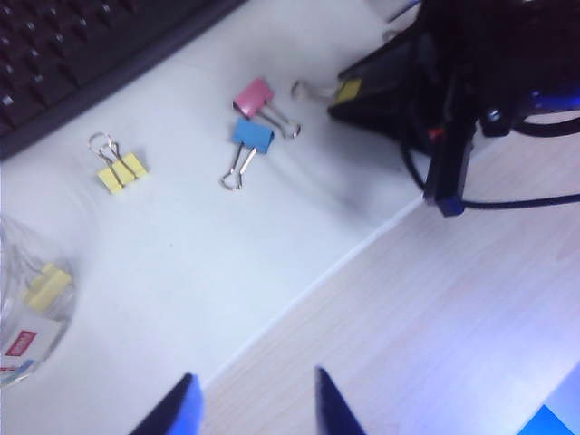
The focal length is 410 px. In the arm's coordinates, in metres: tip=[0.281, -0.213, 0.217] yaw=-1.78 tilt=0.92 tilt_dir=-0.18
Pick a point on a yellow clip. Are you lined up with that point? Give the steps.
Yellow clip: pixel (49, 285)
Where the gripper would land if lowered vertically: (294, 393)
Gap right in the image: about -0.133 m
Gap up in the image: about 0.053 m
Image right, in the arm's axes = (cos(yaw), sin(yaw)) = (cos(-1.78), sin(-1.78)) = (-0.208, -0.978)
Image up, in the arm's axes = (-sin(yaw), cos(yaw)) = (0.978, -0.208)
Move = gap right * image right + gap up * image up = -0.133 * (-0.208, -0.978) + 0.053 * (0.978, -0.208) = (0.079, 0.119) m
New position = tip + move = (0.281, -0.213) + (0.079, 0.119) = (0.360, -0.094) m
Length of the move = sqrt(0.079^2 + 0.119^2) = 0.143 m
Lined up (within 0.02 m)? 0.143 >= 0.02, so no
